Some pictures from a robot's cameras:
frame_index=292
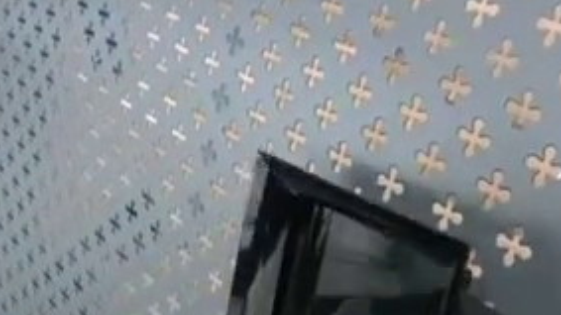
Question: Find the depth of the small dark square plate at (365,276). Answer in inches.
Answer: around 5.0 in

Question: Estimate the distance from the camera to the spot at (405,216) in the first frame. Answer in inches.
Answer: around 5.3 in

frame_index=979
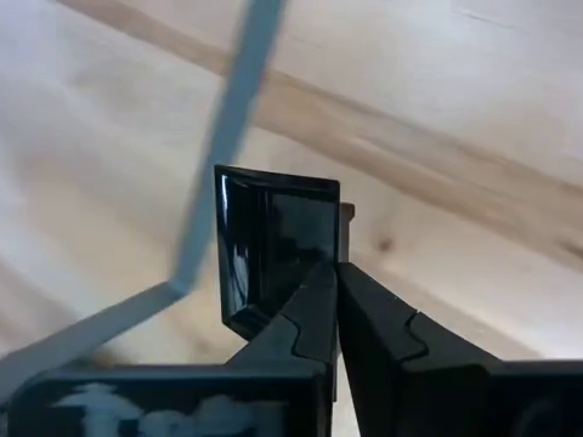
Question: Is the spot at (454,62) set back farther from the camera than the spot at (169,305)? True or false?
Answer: false

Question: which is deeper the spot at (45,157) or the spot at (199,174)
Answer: the spot at (45,157)

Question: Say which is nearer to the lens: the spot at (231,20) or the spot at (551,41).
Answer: the spot at (551,41)

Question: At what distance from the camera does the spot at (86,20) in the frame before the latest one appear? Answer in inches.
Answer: around 9.7 in

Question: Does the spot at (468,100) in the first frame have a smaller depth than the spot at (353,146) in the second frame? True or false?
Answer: true

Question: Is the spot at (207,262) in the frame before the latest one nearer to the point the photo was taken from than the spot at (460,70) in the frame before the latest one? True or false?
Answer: false

